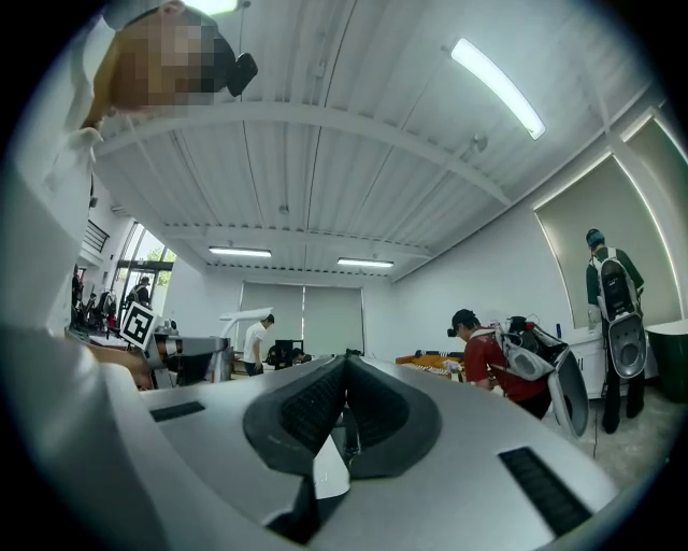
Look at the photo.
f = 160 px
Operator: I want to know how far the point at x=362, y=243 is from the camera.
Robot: 3.07 m
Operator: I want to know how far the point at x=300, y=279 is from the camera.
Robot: 4.61 m
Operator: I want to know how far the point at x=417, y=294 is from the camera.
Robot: 4.02 m
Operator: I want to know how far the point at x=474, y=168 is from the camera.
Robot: 1.49 m
